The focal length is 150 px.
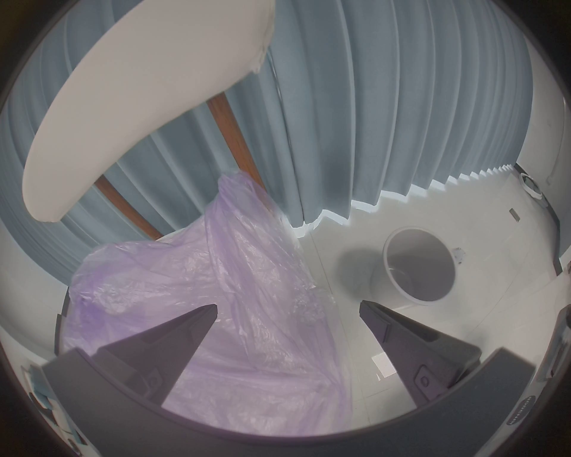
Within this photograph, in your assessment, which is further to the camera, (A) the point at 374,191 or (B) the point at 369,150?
(A) the point at 374,191

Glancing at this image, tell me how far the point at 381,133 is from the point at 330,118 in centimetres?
20.9

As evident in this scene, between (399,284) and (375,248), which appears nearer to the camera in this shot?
(399,284)

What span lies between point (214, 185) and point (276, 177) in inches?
9.22

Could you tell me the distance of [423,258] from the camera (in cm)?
40.4

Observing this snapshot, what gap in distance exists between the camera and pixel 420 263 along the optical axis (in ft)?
1.38

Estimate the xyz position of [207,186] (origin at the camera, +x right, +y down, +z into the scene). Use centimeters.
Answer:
(-28.3, -15.9, 51.5)

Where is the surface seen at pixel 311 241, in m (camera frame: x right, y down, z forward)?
(0.124, 0.055, 0.706)

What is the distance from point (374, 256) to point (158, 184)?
0.90m

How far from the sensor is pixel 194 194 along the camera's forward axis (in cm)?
49.7

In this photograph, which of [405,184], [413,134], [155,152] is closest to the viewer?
[155,152]

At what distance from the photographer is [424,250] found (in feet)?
1.27

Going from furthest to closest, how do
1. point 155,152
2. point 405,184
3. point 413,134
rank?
point 405,184 > point 413,134 > point 155,152

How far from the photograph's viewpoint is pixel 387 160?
52.8 centimetres

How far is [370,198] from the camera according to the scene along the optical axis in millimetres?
703

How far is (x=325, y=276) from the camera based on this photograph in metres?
0.59

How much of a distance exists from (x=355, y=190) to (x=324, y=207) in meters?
0.18

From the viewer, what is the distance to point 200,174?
1.560 ft

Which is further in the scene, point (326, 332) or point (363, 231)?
point (363, 231)

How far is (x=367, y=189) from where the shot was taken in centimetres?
67.9

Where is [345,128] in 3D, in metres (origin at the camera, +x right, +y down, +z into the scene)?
(0.190, -0.320, 0.408)

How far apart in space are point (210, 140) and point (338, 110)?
1.308ft

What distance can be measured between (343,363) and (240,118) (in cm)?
84.1
